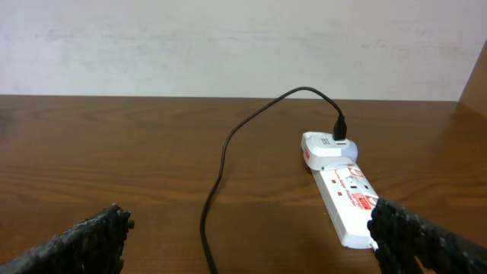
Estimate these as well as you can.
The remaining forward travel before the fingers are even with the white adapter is 6.6 inches.
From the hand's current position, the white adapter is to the right.
